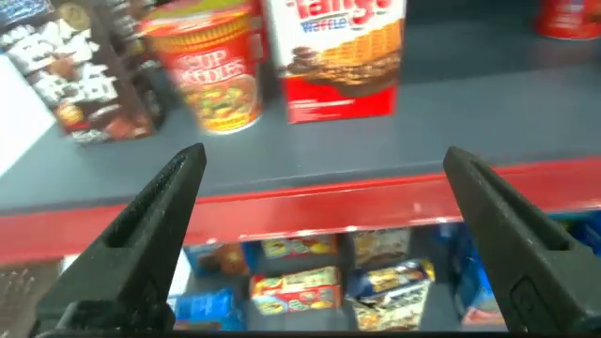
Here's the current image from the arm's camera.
For this image, is the spot at pixel column 107, row 299 less than 120 mm away from the camera? Reply YES or NO.
=> YES
Give me the range from the camera to the spot at pixel column 450, row 125. Measure in millimeters. Number only.
=> 273
How far is the spot at pixel column 525, row 298 from the spot at pixel column 107, row 299 (millimeters)? Number only.
=> 101
Can you measure the spot at pixel column 450, row 125 to the spot at pixel column 403, row 102 (millimeters)? Number only.
=> 53
How much distance separates the camera from the spot at pixel column 403, row 102 (millimeters)? Number only.
=> 307
Now determine: the spot at pixel column 548, row 79 or the spot at pixel column 563, row 297, which is farther from the camera?
=> spot at pixel column 548, row 79
Between the spot at pixel column 525, row 298 and the spot at pixel column 558, row 163, which is at greater depth?
=> spot at pixel column 558, row 163
Straight-line distance, the spot at pixel column 548, row 79 to the spot at pixel column 563, row 297 (millimeters)? Number only.
=> 332
